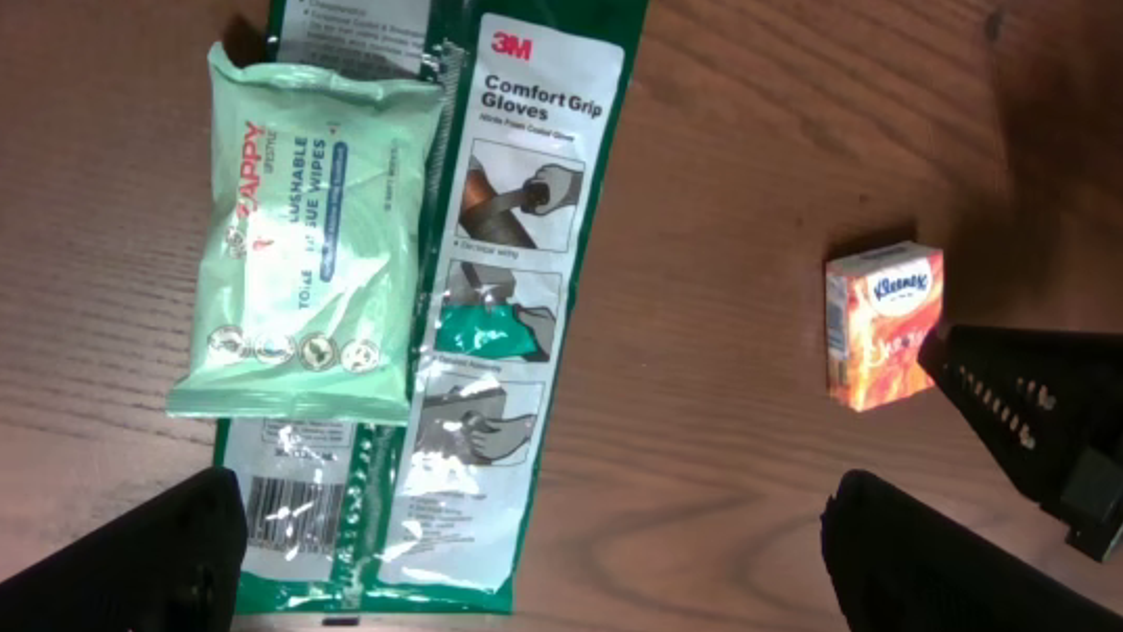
the red packet is the destination; in depth from the camera, the light green wipes pack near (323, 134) goes farther
The way the light green wipes pack must go, vertically in the frame, to land at the red packet is down.
The light green wipes pack is placed, relative to the red packet, to the left in this shot.
